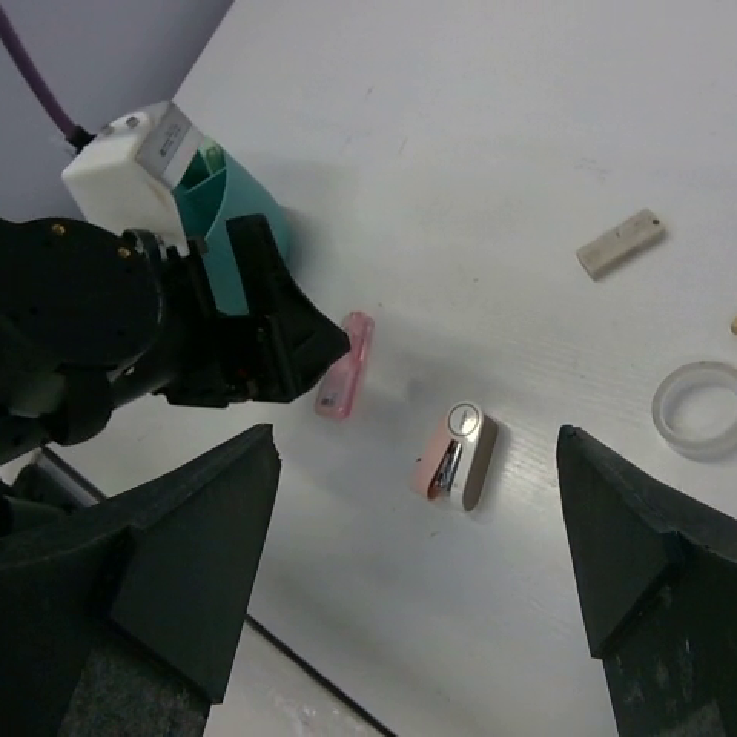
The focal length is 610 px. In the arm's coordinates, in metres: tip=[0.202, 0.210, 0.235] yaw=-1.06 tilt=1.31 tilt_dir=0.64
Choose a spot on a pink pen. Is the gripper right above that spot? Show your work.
Pink pen: at (341, 383)
Where the gripper would land: (607, 546)
Gap right in the image ≈ -0.175 m
Gap up in the image ≈ 0.122 m
Image right, in the arm's axes = (cos(yaw), sin(yaw)) = (cos(-1.06), sin(-1.06)) = (0.489, -0.872)
Image up, in the arm's axes = (-sin(yaw), cos(yaw)) = (0.872, 0.489)
Move = gap right * image right + gap up * image up = -0.175 * (0.489, -0.872) + 0.122 * (0.872, 0.489) = (0.021, 0.212) m
Goal = tip + move = (0.202, 0.210) + (0.021, 0.212) = (0.223, 0.422) m
Distance to move = sqrt(0.021^2 + 0.212^2) = 0.213 m
Lined up (within 0.02 m)? 0.213 >= 0.02, so no
